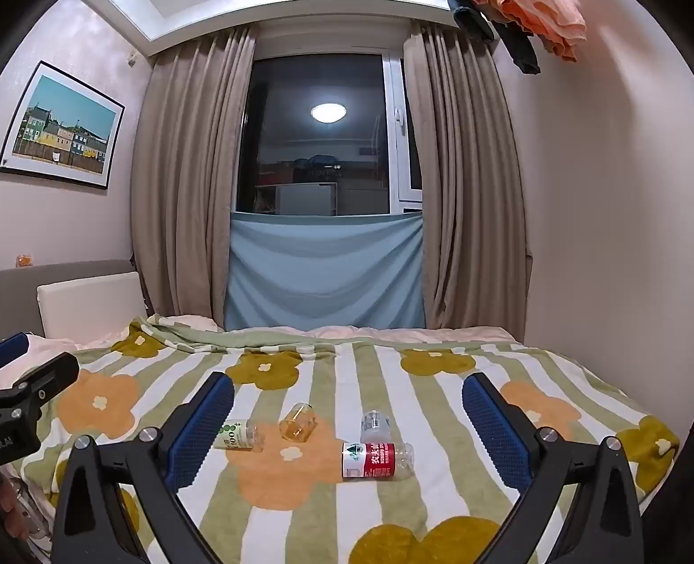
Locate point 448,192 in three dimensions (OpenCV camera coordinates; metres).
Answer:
(0.474, -0.423, 1.185)

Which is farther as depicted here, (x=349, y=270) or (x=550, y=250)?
(x=349, y=270)

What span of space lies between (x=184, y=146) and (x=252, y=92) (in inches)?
24.17

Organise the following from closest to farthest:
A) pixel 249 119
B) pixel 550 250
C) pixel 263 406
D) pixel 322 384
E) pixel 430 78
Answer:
pixel 263 406
pixel 322 384
pixel 550 250
pixel 430 78
pixel 249 119

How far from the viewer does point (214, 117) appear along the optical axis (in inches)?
42.71

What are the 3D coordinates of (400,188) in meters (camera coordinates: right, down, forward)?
(0.285, -0.500, 1.395)

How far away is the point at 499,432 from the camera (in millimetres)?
73

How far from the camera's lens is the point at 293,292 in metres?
1.398

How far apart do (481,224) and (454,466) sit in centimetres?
116.9

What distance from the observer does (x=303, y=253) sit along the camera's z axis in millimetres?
1394

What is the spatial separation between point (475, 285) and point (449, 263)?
195 mm

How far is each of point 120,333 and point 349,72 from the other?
186.4 cm

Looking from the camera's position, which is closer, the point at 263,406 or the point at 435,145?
the point at 263,406

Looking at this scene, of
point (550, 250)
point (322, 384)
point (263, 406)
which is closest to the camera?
point (263, 406)

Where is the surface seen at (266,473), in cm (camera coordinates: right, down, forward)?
(-14.3, 33.7, 38.5)

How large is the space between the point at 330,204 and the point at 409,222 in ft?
1.421

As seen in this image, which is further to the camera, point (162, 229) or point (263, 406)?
point (162, 229)

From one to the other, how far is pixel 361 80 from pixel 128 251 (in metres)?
1.676

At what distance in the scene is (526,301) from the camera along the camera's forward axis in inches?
47.40

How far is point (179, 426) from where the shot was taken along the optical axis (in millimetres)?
68

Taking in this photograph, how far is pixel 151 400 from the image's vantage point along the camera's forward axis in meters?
0.542

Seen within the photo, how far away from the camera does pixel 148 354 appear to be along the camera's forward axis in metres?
0.745

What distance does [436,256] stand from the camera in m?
1.264
